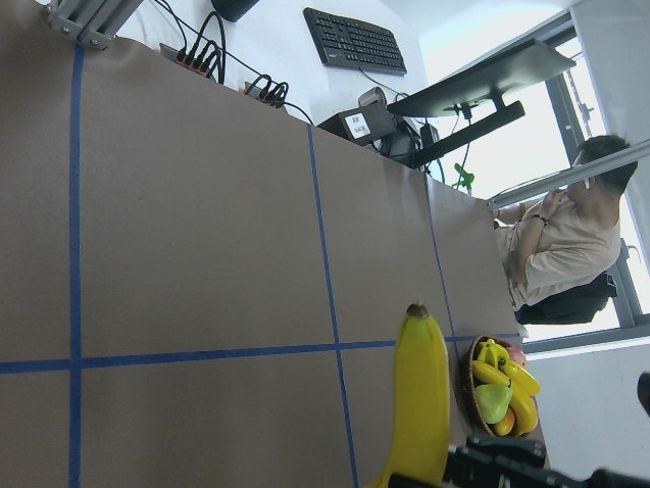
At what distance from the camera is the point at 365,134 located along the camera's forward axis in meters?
1.078

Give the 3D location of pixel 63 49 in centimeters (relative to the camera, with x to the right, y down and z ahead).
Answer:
(-29.8, -22.2, 53.8)

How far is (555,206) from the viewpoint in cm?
197.5

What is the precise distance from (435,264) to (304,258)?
428mm

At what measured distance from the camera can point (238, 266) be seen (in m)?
0.641

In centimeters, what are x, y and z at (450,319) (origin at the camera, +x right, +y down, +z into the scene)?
(27.9, 16.7, 105.3)

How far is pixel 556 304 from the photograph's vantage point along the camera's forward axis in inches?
81.53

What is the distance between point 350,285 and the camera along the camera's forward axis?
0.816 metres

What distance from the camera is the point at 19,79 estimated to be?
0.492 metres

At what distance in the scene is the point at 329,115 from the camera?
3.611 ft

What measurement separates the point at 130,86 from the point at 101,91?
0.041 meters

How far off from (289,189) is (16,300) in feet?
1.392

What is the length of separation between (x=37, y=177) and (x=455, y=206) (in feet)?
3.287

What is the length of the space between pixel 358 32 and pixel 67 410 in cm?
119.7

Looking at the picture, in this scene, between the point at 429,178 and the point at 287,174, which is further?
the point at 429,178

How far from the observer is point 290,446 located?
2.034 feet

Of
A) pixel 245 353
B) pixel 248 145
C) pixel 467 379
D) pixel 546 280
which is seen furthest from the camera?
pixel 546 280

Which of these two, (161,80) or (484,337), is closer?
(161,80)

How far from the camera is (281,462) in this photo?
0.601 metres

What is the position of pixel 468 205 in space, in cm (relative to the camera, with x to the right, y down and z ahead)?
(40.1, -10.7, 132.1)

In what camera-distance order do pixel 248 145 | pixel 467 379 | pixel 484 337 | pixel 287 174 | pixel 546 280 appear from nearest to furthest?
pixel 248 145 → pixel 287 174 → pixel 467 379 → pixel 484 337 → pixel 546 280

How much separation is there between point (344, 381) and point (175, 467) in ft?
0.997

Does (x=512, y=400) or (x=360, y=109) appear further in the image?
(x=360, y=109)
